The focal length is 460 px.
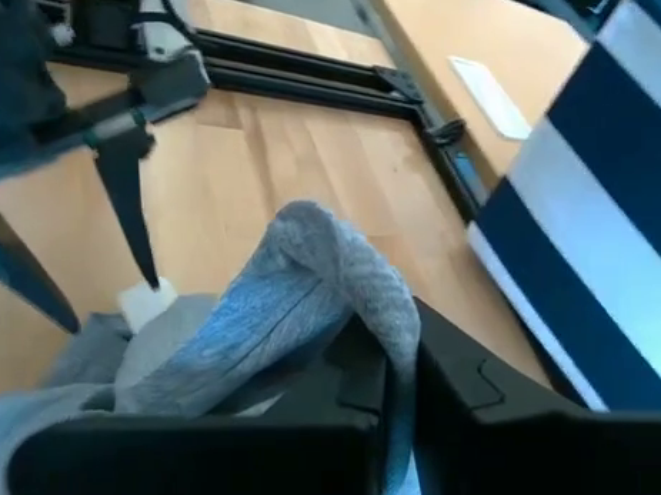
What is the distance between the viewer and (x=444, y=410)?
0.230ft

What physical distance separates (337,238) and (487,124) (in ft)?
2.047

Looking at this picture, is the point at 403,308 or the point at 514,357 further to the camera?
the point at 514,357

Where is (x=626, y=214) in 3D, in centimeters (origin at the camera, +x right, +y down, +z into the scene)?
(21.2, -2.3, 32.5)

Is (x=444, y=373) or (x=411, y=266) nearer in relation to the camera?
(x=444, y=373)

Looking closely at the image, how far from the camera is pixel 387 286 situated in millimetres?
86

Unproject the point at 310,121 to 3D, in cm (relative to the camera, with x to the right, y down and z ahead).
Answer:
(-2.2, -14.1, 52.2)

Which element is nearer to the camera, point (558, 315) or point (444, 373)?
point (444, 373)

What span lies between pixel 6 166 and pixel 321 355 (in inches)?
8.05

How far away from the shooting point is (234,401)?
0.115 m

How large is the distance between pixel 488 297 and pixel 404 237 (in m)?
0.107

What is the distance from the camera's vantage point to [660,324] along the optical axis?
0.324 meters

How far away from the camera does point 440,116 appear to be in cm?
64.6

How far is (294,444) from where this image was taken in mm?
34

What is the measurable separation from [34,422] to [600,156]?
390mm

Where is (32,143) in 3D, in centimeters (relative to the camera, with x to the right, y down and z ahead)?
(-13.3, -4.6, 20.8)

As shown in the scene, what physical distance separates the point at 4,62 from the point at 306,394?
0.562 feet

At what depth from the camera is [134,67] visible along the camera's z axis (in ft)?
1.453

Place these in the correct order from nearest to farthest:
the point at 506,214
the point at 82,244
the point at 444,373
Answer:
1. the point at 444,373
2. the point at 82,244
3. the point at 506,214

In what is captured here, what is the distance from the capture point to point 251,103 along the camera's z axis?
0.498m

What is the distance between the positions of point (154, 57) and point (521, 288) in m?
0.411

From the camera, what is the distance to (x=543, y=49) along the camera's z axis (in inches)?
38.91

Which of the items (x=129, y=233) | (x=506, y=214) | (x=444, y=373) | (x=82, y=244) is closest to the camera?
(x=444, y=373)
